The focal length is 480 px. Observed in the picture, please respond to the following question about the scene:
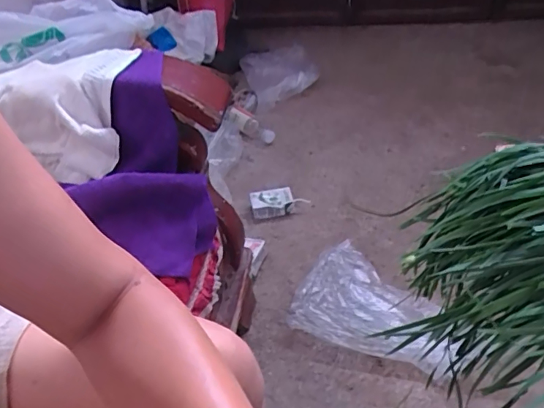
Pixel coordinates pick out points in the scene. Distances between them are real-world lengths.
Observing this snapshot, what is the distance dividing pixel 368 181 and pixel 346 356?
54.4cm

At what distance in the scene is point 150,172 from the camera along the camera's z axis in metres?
0.67

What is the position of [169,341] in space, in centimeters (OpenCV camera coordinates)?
(-6.8, 9.2, 32.0)

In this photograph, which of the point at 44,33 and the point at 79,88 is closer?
the point at 79,88

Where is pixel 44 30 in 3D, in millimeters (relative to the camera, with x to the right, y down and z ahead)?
(-446, -340, 942)

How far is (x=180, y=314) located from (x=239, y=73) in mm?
1459

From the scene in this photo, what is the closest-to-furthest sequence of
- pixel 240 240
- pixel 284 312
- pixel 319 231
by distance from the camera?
pixel 240 240
pixel 284 312
pixel 319 231

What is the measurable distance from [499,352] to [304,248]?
826mm

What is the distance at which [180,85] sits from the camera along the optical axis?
666 mm

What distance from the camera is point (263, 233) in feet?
4.01

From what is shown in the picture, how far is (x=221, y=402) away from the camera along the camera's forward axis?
29.3 cm

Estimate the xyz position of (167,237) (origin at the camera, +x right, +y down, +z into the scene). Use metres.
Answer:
(-0.153, 0.049, 0.705)

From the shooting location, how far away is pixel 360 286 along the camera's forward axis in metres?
1.03

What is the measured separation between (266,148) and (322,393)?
2.523 feet

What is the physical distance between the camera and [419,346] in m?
0.89

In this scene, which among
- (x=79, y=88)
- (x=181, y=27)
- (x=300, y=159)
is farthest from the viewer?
(x=181, y=27)

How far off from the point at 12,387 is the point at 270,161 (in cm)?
106.1

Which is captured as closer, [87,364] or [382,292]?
[87,364]

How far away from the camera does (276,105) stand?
1.62 m

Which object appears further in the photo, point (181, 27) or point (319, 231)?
point (181, 27)

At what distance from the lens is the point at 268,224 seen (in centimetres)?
124.8

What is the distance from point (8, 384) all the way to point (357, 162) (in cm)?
111.4

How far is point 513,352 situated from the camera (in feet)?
1.10
